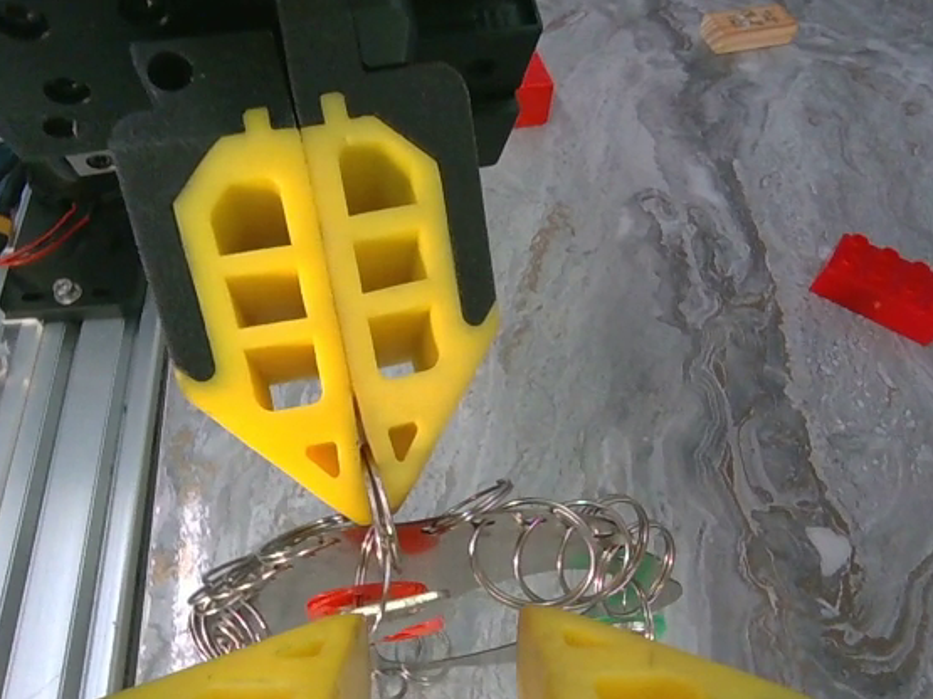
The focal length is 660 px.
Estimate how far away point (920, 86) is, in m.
0.455
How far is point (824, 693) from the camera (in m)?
0.252
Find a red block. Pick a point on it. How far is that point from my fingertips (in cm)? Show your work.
Where the fingertips would meet: pixel (445, 642), depth ≈ 9.3 cm
Red block: pixel (866, 279), depth ≈ 33.6 cm
Forward = object depth - fingertip depth = 33.6 - 9.3 = 24.3 cm
Right of the fingertips ≈ 22.0 cm
Down from the fingertips ≈ -9.4 cm
Total distance = sqrt(forward^2 + right^2 + down^2) = sqrt(24.3^2 + 22.0^2 + (-9.4)^2) = 34.1 cm
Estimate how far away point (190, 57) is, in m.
0.096
